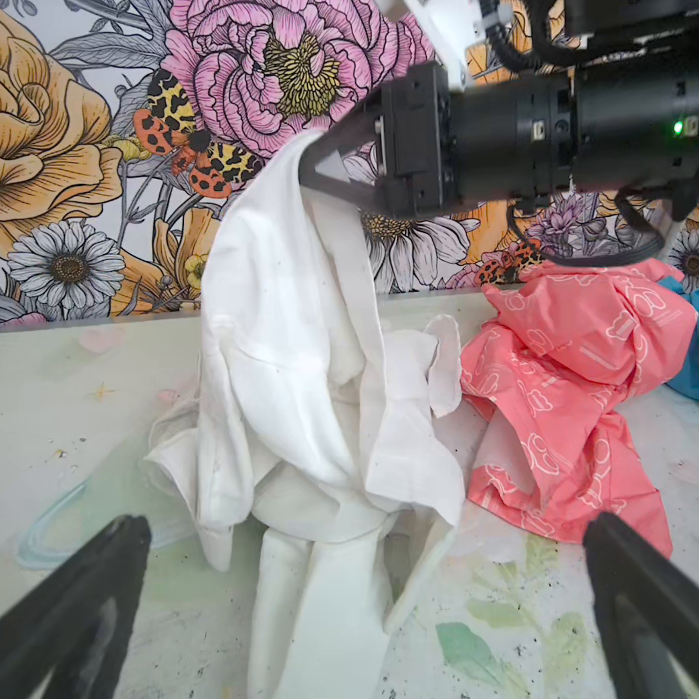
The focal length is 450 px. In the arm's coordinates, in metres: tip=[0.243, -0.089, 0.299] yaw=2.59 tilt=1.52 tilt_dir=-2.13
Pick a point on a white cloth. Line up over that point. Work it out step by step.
White cloth: pixel (314, 449)
Going straight down, the gripper lands: below the image
Offset right in the image ≈ -0.015 m
Offset up in the image ≈ 0.137 m
Image right, in the arm's axes = (cos(yaw), sin(yaw)) = (cos(2.59), sin(2.59)) = (-0.852, 0.524)
Image up, in the arm's axes = (-sin(yaw), cos(yaw)) = (-0.524, -0.852)
Move = offset right × image right + offset up × image up = -0.015 × (-0.852, 0.524) + 0.137 × (-0.524, -0.852) = (-0.059, -0.125) m
Goal = tip + move = (0.243, -0.089) + (-0.059, -0.125) = (0.184, -0.214) m
Distance to move = √((-0.059)² + (-0.125)²) = 0.138 m
Lined up before the move (within 0.02 m)? 0.138 ≥ 0.02, so no
